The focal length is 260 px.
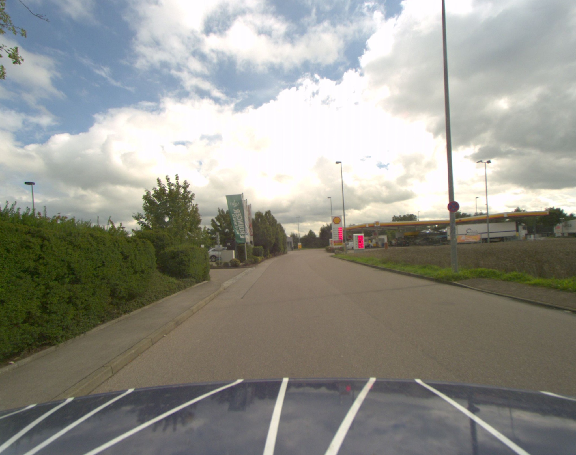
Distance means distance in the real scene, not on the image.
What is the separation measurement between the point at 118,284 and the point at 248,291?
522cm

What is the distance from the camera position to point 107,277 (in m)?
4.74

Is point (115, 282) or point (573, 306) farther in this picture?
point (573, 306)

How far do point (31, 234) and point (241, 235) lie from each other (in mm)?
20094

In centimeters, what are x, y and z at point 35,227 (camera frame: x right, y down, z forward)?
(-420, 1, 426)

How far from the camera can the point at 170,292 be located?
771cm

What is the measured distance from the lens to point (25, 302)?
10.5ft

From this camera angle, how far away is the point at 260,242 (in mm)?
34592

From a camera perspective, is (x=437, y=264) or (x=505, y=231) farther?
(x=505, y=231)

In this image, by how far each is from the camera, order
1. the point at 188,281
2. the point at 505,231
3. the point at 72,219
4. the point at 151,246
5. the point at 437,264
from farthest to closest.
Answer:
the point at 505,231 → the point at 72,219 → the point at 437,264 → the point at 151,246 → the point at 188,281

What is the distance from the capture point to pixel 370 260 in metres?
19.0

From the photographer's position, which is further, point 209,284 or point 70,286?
point 209,284

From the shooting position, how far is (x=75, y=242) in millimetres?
4368

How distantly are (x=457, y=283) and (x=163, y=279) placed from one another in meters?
10.1

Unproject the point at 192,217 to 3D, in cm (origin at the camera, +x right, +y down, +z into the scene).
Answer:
(-834, -85, 2263)

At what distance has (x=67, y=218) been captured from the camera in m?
24.0

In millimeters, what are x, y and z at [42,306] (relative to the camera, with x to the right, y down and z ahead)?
(-3386, 1086, 3435)

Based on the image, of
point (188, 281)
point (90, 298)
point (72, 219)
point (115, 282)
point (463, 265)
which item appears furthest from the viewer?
point (72, 219)

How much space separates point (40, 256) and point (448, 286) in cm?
1072

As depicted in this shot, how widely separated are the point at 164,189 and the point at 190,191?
2.02m

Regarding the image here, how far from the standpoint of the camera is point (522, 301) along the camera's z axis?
6462 mm

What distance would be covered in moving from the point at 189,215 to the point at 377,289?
15.5 m

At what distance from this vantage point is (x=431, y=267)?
12060 millimetres
